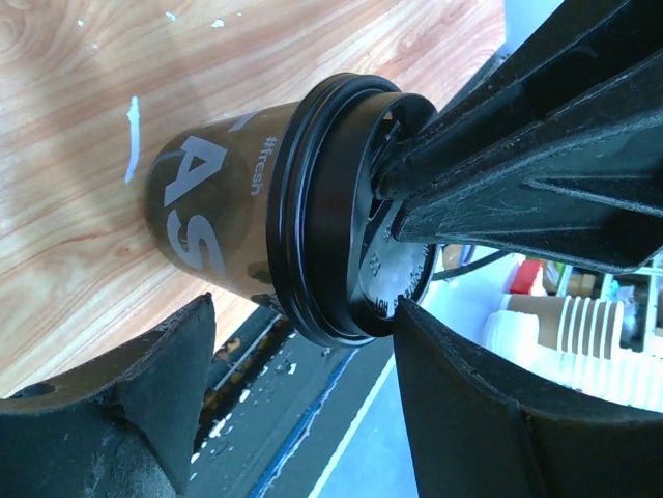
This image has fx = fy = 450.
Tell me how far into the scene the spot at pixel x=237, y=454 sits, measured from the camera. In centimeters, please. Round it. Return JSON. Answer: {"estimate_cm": 25}
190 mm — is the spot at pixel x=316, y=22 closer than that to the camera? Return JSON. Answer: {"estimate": false}
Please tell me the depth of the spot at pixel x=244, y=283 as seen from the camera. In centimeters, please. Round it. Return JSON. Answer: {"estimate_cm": 14}
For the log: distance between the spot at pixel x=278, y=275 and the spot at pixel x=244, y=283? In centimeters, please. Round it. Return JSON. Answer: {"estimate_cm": 3}
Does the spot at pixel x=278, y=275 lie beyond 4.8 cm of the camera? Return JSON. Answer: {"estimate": true}
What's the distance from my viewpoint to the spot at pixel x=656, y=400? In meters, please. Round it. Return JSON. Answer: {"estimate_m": 0.65}
